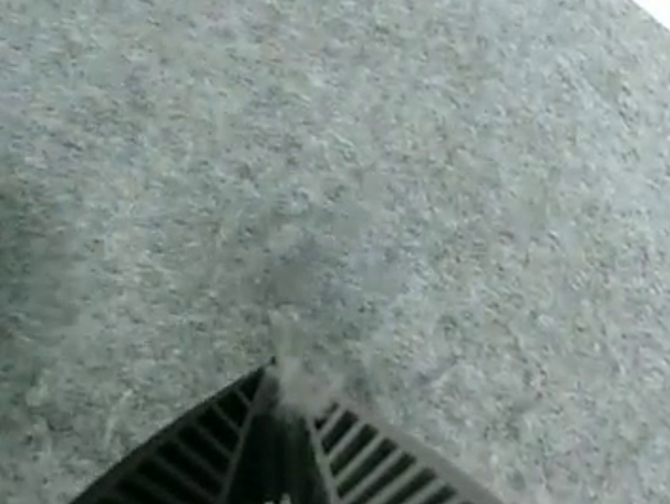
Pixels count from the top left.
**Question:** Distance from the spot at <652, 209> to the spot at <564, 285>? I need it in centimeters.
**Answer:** 6.3

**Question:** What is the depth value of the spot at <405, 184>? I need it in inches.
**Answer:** 10.5

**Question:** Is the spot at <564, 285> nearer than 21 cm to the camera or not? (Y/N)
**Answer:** N.

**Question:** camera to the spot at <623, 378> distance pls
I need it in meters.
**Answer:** 0.270

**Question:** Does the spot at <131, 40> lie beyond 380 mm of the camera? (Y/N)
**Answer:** N.

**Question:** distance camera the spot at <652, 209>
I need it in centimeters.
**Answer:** 31.6

